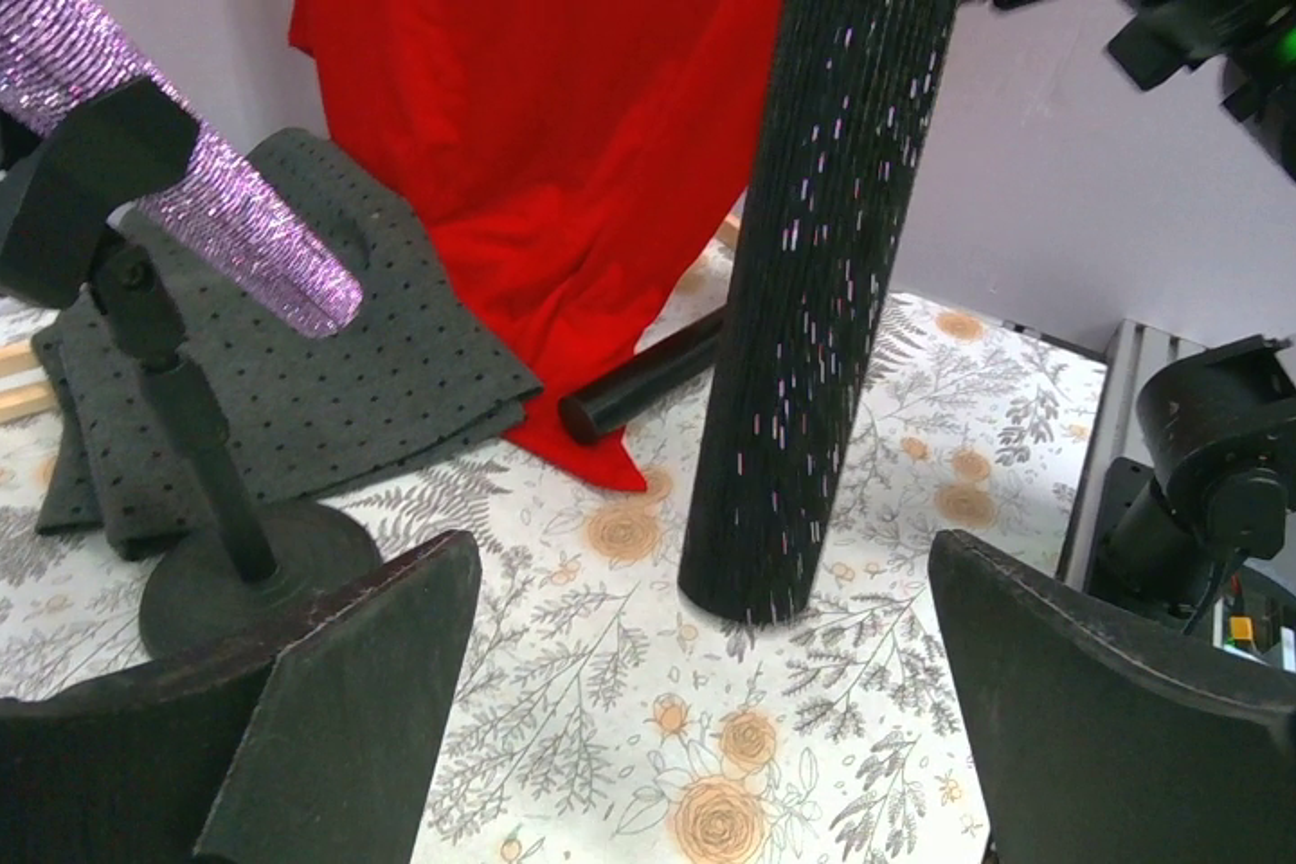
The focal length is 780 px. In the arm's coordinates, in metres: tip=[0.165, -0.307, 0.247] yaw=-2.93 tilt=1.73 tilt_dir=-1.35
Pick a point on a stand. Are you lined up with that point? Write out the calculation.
Stand: pixel (279, 553)
Spot straight below the gripper: below the image
Error right in the image ≈ -0.199 m
Error up in the image ≈ 0.158 m
Image right, in the arm's axes = (cos(yaw), sin(yaw)) = (cos(-2.93), sin(-2.93)) = (-0.978, -0.210)
Image up, in the arm's axes = (-sin(yaw), cos(yaw)) = (0.210, -0.978)
Move = error right * image right + error up * image up = -0.199 * (-0.978, -0.210) + 0.158 * (0.210, -0.978) = (0.228, -0.113) m
Target = tip + move = (0.165, -0.307) + (0.228, -0.113) = (0.393, -0.420) m
Length of the move = sqrt(0.228^2 + (-0.113)^2) = 0.254 m
Lined up (within 0.02 m)? 0.254 >= 0.02, so no
